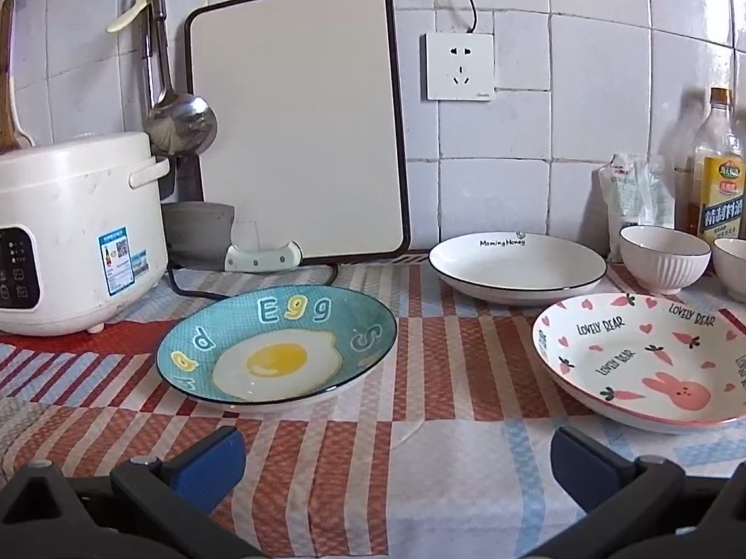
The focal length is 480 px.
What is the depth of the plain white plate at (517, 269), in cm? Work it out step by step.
Real size ≈ 19.2 cm
Opposite edges: (431, 265), (605, 272)
Size in the image = √((605 - 431)² + (272 - 265)²) = 174 px
Depth = focal length · real size / size in the image = 480 · 19.2 / 174 = 53.0 cm
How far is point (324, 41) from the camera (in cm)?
51.4
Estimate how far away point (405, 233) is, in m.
0.594
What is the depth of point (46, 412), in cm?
32.7
